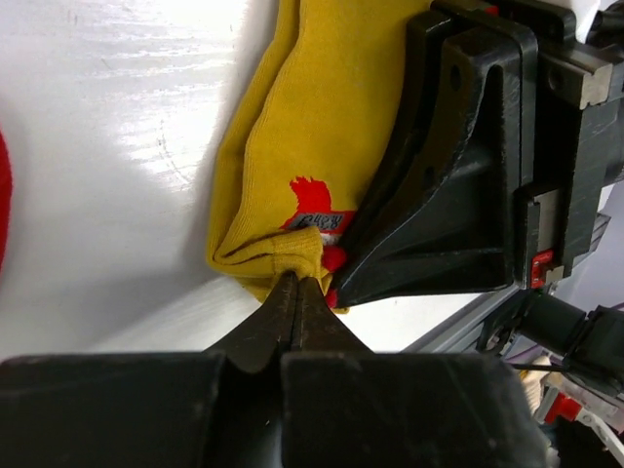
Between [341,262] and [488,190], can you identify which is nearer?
[488,190]

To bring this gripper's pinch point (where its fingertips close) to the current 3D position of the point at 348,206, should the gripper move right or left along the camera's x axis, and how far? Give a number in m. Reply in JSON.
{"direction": "right", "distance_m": 0.020}

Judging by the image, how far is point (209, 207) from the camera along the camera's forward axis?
13.6 centimetres

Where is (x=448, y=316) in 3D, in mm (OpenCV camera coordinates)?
(119, 69, 340)

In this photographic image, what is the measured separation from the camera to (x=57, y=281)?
0.113 meters

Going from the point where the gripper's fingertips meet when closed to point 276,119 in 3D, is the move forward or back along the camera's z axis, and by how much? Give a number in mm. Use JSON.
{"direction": "back", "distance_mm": 19}

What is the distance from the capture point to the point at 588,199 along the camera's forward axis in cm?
11.9

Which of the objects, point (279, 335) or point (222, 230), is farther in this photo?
point (222, 230)

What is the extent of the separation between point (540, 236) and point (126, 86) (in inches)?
5.41

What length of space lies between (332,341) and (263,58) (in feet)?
0.305

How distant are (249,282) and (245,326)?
6.4 cm

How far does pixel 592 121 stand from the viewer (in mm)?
99

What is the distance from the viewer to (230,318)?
16.6cm

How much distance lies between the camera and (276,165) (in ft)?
0.452

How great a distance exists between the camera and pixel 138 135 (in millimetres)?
111

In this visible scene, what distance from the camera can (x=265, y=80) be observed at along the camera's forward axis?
0.409ft

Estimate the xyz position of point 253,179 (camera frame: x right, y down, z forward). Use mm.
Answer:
(-21, -21, 133)

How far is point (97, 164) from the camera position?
0.107m

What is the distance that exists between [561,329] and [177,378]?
506 millimetres

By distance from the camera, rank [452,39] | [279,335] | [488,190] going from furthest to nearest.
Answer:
1. [488,190]
2. [452,39]
3. [279,335]

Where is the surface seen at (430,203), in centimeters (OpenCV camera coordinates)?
(4.1, -1.3, 13.6)

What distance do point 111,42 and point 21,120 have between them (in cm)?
2.9

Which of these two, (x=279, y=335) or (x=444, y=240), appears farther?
(x=444, y=240)

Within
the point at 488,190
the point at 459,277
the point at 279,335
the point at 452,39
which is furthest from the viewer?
the point at 459,277

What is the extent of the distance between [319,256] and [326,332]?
2.75 inches

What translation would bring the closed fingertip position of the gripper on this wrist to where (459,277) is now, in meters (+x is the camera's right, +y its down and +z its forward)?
(0.067, 0.000, 0.011)

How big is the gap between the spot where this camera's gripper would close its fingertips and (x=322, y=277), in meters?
0.017
